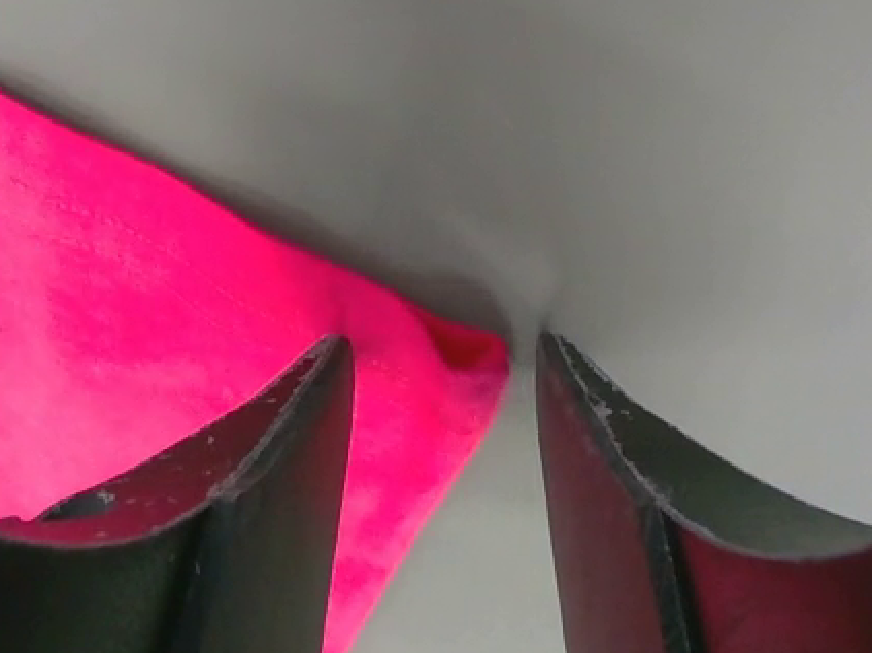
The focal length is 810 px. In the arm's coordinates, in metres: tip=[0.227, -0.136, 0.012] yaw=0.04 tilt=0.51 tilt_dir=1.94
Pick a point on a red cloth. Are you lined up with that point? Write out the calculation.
Red cloth: pixel (36, 312)
Where the gripper would land: (446, 343)
Offset right in the picture ≈ -0.085 m
Offset up in the picture ≈ -0.002 m
Picture right, in the arm's axes = (cos(yaw), sin(yaw)) = (cos(0.04), sin(0.04)) = (0.999, 0.040)
Picture up, in the arm's axes = (-sin(yaw), cos(yaw)) = (-0.040, 0.999)
Move = offset right * picture right + offset up * picture up = -0.085 * (0.999, 0.040) + (-0.002) * (-0.040, 0.999) = (-0.085, -0.005) m
Target = tip + move = (0.227, -0.136) + (-0.085, -0.005) = (0.142, -0.141) m
Length of the move = sqrt((-0.085)^2 + (-0.005)^2) = 0.085 m
Lined up (within 0.02 m)? 0.085 >= 0.02, so no
